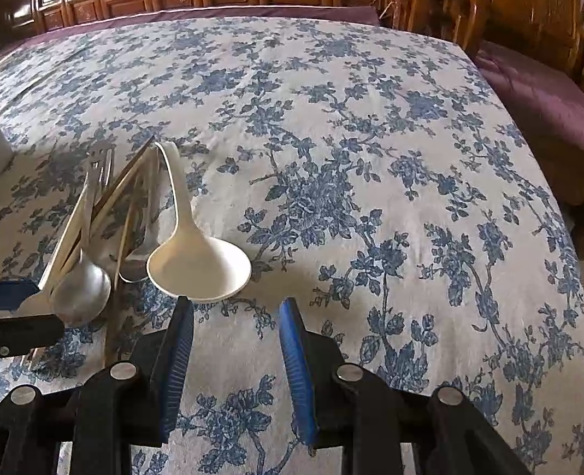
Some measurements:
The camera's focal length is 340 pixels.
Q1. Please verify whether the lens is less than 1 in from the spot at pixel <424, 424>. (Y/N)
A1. N

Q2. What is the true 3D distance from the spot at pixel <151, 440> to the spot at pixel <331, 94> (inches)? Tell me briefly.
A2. Somewhere around 13.3 in.

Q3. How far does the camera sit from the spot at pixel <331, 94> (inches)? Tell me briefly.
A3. 12.9 in.

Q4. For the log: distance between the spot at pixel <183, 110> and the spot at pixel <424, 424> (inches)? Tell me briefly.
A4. Looks like 12.7 in.

